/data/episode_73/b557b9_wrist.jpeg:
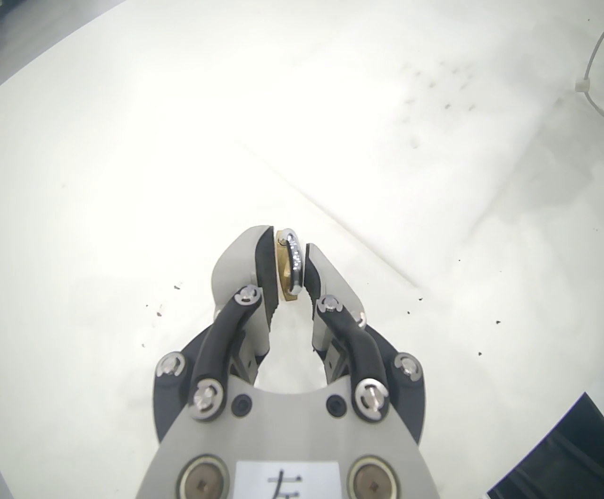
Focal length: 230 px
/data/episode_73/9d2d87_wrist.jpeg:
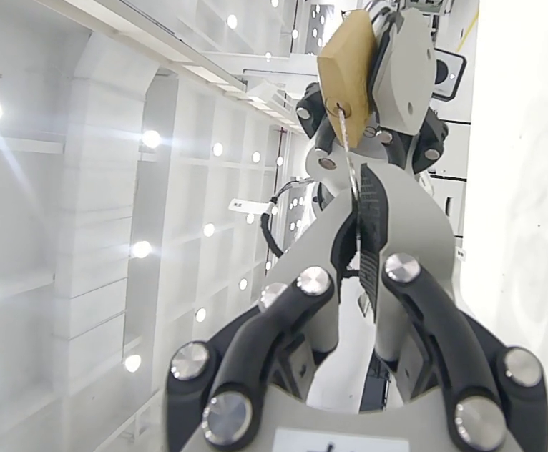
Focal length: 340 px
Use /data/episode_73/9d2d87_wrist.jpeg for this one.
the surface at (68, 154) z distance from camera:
141.2 inches
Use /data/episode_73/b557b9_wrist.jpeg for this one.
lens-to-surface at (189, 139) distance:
7.4 inches
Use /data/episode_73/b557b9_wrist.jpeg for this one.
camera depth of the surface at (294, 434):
2.1 inches
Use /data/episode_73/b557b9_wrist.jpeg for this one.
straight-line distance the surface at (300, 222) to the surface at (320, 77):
5.3 inches
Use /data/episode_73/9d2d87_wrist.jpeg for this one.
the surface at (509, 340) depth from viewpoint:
14.1 inches
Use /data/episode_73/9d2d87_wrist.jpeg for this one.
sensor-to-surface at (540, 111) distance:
11.2 inches
